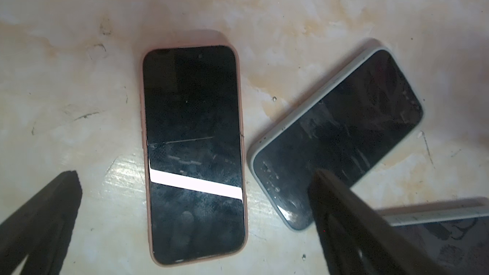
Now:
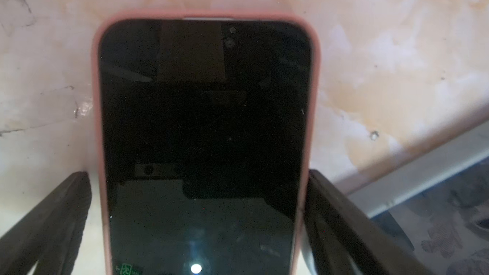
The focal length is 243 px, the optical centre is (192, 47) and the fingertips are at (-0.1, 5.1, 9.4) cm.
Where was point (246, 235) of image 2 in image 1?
[218, 155]
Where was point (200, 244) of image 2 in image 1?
[194, 162]
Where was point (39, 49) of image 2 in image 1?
[108, 69]
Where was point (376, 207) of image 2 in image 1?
[278, 133]
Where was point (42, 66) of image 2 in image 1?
[110, 77]
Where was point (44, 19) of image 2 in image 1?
[112, 54]
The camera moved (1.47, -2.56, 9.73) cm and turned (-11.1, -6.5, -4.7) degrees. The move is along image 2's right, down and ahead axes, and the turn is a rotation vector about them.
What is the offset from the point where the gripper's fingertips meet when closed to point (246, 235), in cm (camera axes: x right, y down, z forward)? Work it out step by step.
In image 1: (218, 155)
Lens distortion: small
Corrected for the turn = (218, 155) rotated by (11.1, 6.5, 4.7) degrees = (237, 106)
Parallax in y = 106 - 235 = -129 px
Pixels from centre = 106 - 47 = 59 px
Depth = (focal length * move down - pixels from centre * move ahead) / parallax = (243 * (-2.56) - 59 * 9.73) / (-129) = (-622.08 - 574.07) / (-129) = -1196.15 / (-129) = 9.3 cm
Right of the camera ~ 2.0 cm
Down from the camera ~ 6.8 cm
From the fingertips = (right, down, depth) - fingertips = (2.0, 6.8, 9.3) - (-0.1, 5.1, 9.4) = (2.1, 1.7, -0.1) cm
Between the fingers? maybe
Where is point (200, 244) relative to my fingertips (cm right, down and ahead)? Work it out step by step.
In image 1: (194, 162)
Lens distortion: small
Corrected for the turn = (194, 162) rotated by (11.1, 6.5, 4.7) degrees = (214, 110)
Parallax in y = 110 - 244 = -134 px
Pixels from centre = 110 - 47 = 63 px
Depth = (focal length * move down - pixels from centre * move ahead) / parallax = (243 * (-2.56) - 63 * 9.73) / (-134) = (-622.08 - 612.99) / (-134) = -1235.07 / (-134) = 9.2 cm
Right of the camera ~ 0.3 cm
Down from the camera ~ 7.0 cm
From the fingertips = (right, down, depth) - fingertips = (0.3, 7.0, 9.2) - (-0.1, 5.1, 9.4) = (0.4, 1.9, -0.2) cm
Between the fingers? maybe
